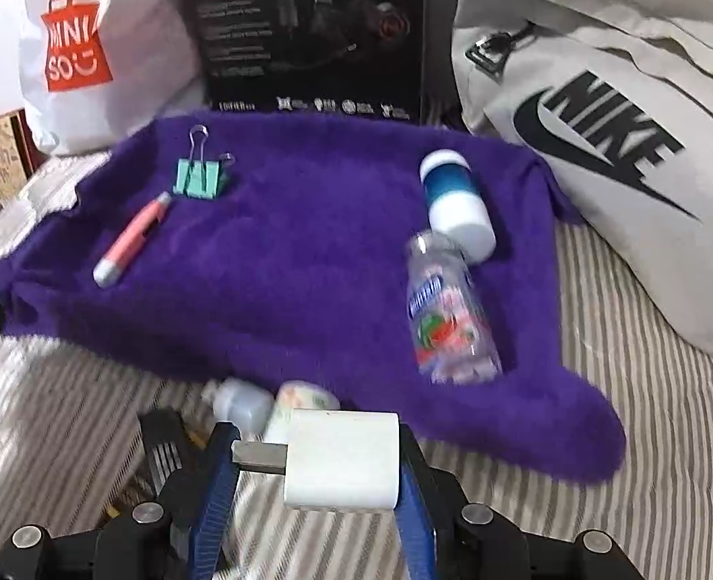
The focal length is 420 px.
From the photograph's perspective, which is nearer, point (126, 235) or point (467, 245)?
point (467, 245)

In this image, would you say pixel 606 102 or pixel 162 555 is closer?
pixel 162 555

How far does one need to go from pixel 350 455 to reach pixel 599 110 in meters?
0.241

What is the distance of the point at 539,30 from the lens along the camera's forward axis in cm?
24.1

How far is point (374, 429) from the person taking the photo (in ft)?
0.328

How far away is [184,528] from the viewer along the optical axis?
0.204 ft

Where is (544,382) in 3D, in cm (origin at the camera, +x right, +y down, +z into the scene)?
(7.9, 3.7, 15.7)

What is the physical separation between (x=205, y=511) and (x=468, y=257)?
20.3cm

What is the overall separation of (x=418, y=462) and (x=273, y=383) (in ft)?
0.330

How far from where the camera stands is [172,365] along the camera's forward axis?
0.193 m

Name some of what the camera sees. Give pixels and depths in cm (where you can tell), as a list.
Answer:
- small white pill bottle [300, 400]
- white charger plug [342, 464]: 9.4 cm

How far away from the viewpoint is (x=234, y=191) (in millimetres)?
298

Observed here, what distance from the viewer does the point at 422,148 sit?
0.291 meters

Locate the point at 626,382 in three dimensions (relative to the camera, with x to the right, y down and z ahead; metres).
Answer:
(0.156, 0.048, 0.196)

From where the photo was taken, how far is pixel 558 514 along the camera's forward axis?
0.154 metres

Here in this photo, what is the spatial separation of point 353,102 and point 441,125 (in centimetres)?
8.5

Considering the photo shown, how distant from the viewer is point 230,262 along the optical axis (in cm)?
25.1

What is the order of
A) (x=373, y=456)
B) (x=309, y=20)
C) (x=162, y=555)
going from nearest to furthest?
(x=162, y=555), (x=373, y=456), (x=309, y=20)
